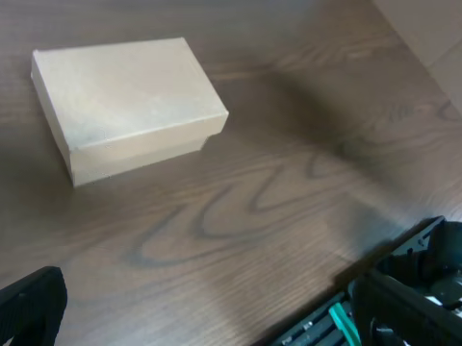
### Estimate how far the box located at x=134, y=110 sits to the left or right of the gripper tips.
It comes to 8.1 cm to the left.

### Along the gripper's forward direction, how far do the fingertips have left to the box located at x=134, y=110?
It's 27.7 cm.

